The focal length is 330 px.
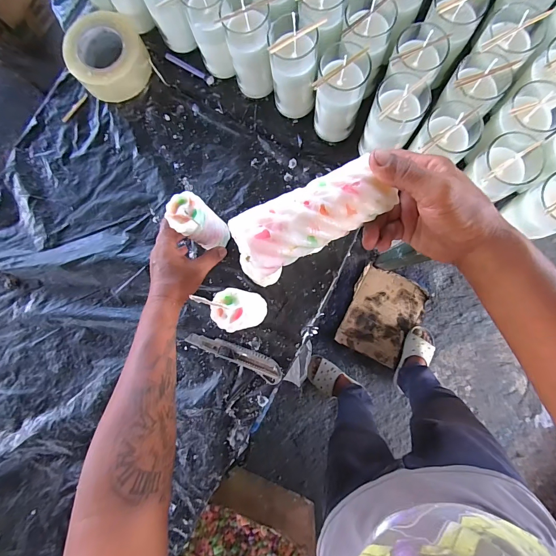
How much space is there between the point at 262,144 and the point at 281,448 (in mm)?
1067

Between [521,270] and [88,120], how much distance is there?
681 millimetres

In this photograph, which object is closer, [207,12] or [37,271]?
[207,12]

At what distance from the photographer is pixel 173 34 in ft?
1.826

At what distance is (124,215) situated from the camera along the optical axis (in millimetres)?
577

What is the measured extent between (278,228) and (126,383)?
9.55 inches

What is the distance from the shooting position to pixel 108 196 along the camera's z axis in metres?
0.570

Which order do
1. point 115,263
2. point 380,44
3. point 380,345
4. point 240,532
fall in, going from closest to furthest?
point 380,44 < point 115,263 < point 240,532 < point 380,345

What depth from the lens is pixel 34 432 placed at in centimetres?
53.9

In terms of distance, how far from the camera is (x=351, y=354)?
1.226 m

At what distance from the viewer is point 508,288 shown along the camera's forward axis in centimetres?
25.8

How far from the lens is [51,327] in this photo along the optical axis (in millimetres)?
560

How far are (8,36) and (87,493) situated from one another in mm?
1870

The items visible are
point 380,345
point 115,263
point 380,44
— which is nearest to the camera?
point 380,44

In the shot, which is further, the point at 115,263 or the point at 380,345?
the point at 380,345

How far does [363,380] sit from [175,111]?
105.7 cm

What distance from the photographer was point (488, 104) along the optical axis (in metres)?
0.428

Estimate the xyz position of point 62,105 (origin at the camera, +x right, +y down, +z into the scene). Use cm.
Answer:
(-38.1, -30.4, 58.4)

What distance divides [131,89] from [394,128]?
44.8 cm

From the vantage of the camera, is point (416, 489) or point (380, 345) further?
point (380, 345)

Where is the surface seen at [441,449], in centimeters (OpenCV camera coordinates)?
(29.6, 31.0, 58.6)

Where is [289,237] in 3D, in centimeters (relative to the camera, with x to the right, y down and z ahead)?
(0.9, -3.1, 25.2)

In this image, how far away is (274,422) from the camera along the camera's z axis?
1.196m
